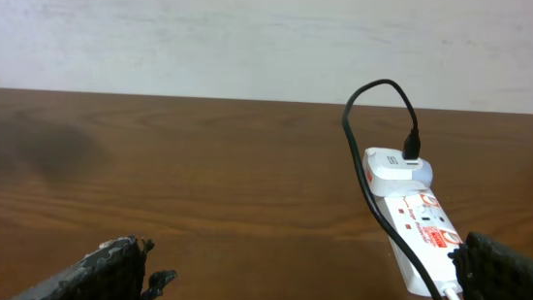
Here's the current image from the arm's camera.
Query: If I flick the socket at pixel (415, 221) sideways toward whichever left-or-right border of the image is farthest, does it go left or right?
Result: left
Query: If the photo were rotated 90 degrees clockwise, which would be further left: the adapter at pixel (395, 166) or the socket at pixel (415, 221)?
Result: the socket
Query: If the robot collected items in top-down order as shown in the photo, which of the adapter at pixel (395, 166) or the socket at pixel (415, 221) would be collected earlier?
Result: the adapter
